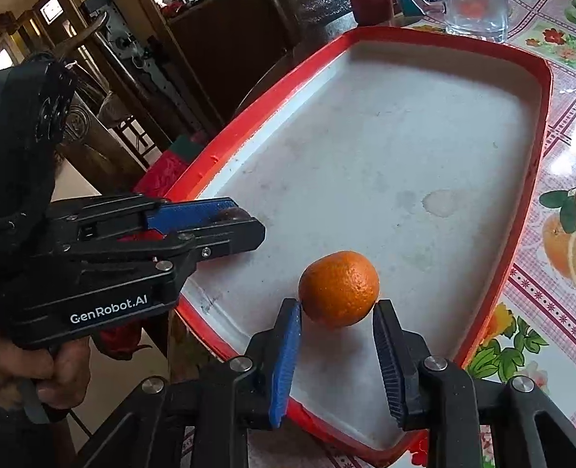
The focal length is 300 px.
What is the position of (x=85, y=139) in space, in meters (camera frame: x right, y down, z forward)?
(-0.491, -0.215, 0.563)

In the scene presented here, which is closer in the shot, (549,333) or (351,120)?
(549,333)

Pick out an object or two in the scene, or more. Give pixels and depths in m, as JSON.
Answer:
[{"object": "red-rimmed white tray", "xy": [533, 169], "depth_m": 0.118}, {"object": "orange", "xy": [339, 287], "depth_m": 0.111}]

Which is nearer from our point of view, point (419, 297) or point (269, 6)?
point (419, 297)

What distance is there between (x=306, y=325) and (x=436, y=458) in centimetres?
10.6

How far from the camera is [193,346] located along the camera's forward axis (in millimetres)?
169

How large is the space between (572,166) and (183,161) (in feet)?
2.298

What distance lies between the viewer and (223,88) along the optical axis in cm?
110.8

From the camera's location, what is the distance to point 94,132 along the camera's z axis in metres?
0.576

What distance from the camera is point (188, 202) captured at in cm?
18.0

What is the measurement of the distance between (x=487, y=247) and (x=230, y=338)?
147mm

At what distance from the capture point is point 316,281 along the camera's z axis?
4.62 inches

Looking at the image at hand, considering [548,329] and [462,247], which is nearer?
[548,329]

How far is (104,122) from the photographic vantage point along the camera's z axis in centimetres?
150.3

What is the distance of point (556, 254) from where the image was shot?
0.109 m

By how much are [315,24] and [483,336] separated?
29.18 inches

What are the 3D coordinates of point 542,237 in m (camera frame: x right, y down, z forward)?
(0.136, 0.002, 0.118)

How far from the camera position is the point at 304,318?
0.150 metres
